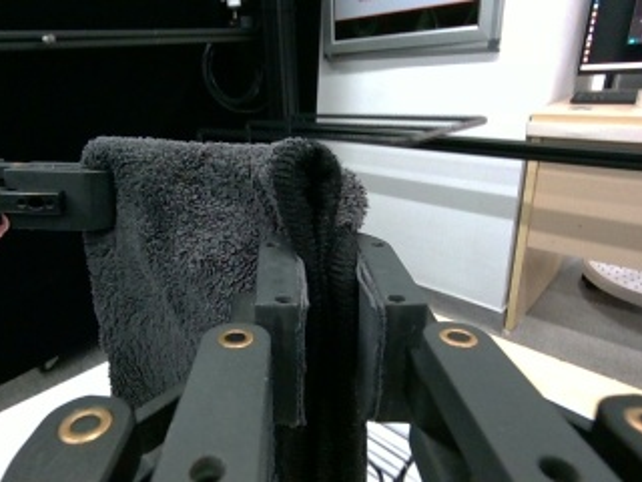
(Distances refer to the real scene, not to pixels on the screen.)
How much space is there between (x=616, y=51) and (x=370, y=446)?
1615 mm

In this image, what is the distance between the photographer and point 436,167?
1539 mm

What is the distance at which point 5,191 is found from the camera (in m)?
0.154

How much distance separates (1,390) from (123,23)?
117.7 cm

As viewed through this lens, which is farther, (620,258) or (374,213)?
(374,213)

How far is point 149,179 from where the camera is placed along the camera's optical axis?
15.2 cm

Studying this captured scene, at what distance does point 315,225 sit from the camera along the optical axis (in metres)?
0.097

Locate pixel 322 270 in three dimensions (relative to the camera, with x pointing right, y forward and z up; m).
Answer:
(0.000, 0.096, -0.006)

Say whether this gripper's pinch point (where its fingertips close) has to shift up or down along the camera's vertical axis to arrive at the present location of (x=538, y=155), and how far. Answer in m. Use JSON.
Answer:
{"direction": "up", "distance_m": 0.201}

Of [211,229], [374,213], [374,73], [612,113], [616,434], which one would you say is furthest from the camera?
[374,213]

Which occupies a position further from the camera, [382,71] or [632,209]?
[382,71]

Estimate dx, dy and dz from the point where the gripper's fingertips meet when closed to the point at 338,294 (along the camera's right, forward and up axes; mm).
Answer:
(4, -19, -5)

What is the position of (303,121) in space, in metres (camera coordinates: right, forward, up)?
(-0.061, 1.491, 0.408)

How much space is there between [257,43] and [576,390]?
1.365 meters

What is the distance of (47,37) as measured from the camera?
964 mm

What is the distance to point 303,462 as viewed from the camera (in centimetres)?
9.1

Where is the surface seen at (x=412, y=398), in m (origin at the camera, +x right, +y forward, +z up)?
(0.016, 0.079, -0.028)

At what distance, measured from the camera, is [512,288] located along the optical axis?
1.510 metres

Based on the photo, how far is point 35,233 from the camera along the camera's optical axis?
1.182 meters

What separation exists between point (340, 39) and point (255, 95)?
1.217 feet

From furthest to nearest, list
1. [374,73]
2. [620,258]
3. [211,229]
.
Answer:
1. [374,73]
2. [620,258]
3. [211,229]

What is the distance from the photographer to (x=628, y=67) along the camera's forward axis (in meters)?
1.463

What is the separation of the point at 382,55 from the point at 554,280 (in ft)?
3.813

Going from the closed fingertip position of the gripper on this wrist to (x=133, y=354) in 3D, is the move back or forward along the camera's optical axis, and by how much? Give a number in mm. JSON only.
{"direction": "forward", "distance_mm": 58}

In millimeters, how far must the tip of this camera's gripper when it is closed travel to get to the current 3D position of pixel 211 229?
36

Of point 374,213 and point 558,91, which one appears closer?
point 558,91

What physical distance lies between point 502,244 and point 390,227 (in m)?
0.417
